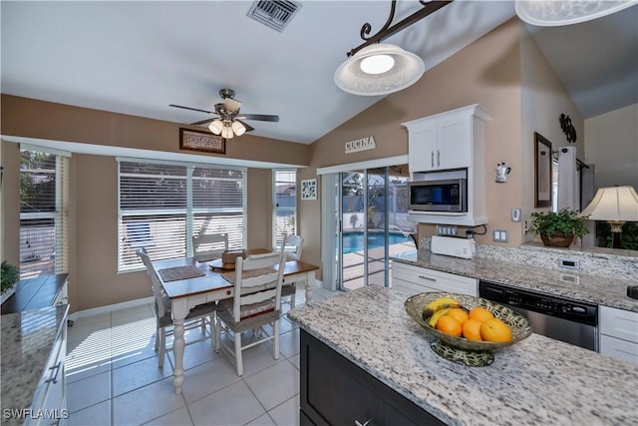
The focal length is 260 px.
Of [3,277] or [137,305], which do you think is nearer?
[3,277]

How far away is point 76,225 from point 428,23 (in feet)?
15.0

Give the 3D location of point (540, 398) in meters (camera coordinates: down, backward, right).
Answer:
(0.49, -0.69, 0.58)

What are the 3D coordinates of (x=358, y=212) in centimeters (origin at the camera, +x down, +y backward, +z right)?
(-2, -409, 61)

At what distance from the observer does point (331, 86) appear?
3.02 m

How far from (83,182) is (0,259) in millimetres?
1294

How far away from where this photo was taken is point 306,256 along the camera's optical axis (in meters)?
4.68

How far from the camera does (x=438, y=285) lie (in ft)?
7.43

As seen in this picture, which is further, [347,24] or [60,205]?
[60,205]

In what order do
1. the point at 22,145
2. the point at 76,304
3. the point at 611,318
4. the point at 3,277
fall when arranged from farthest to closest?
the point at 76,304, the point at 22,145, the point at 3,277, the point at 611,318

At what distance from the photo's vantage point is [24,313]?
138 cm

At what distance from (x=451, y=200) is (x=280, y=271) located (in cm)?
170

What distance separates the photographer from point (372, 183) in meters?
3.90

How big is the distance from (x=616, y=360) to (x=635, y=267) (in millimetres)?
1556

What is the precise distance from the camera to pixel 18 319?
131 cm

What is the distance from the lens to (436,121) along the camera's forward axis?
259cm

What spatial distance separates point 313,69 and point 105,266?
368 cm

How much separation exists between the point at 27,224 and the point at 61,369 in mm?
2542

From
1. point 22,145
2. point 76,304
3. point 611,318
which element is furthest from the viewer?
point 76,304

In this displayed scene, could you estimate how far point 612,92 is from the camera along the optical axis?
360 centimetres

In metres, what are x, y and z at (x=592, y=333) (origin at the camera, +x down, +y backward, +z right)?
(0.71, -1.54, 1.61)

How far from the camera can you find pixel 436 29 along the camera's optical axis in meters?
2.42

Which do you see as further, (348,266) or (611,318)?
(348,266)
